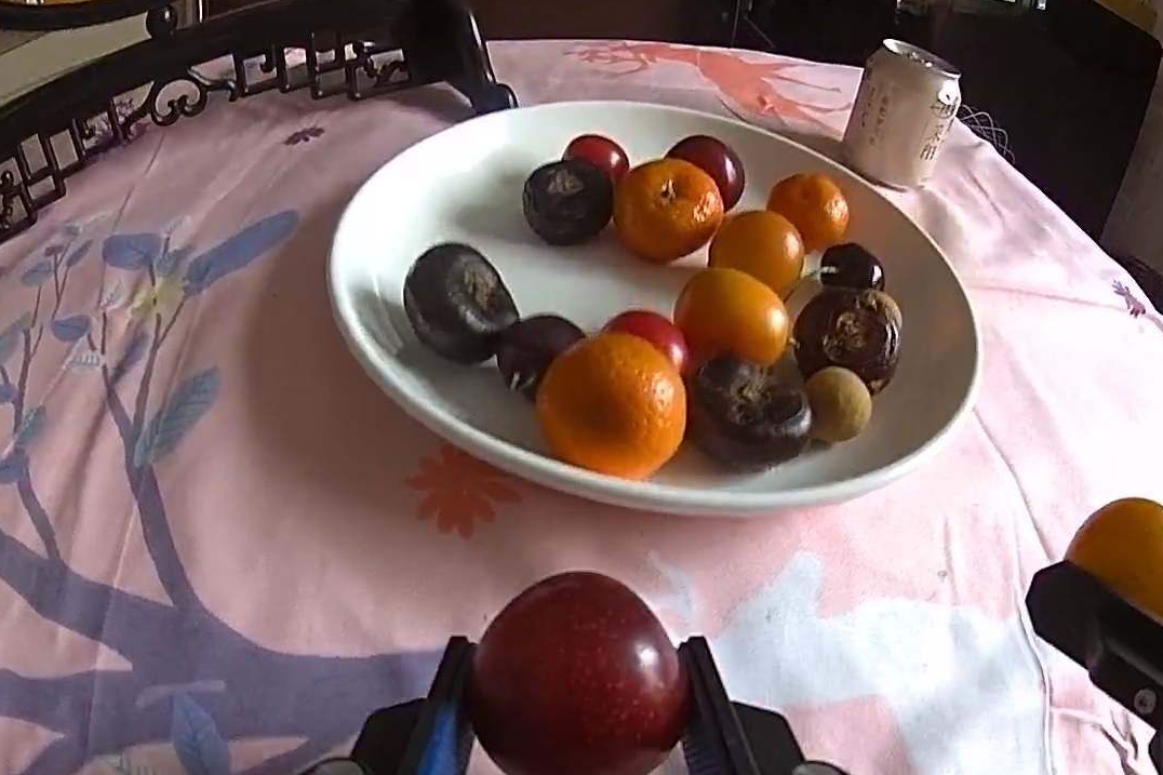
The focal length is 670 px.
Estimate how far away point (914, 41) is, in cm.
177.6
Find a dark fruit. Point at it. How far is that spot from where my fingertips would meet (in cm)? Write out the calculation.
Where the fingertips would meet: pixel (573, 656), depth: about 13.1 cm
Dark fruit: pixel (576, 693), depth: about 9.4 cm
Ahead = object depth - fingertip depth = 9.4 - 13.1 = -3.7 cm
Right of the fingertips: about 0.1 cm
Down from the fingertips: about -0.4 cm
Distance = sqrt(ahead^2 + right^2 + down^2) = sqrt((-3.7)^2 + 0.1^2 + (-0.4)^2) = 3.7 cm
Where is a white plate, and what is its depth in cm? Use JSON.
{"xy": [451, 185], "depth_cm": 27.8}
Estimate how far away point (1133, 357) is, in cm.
27.9
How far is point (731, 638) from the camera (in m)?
0.18
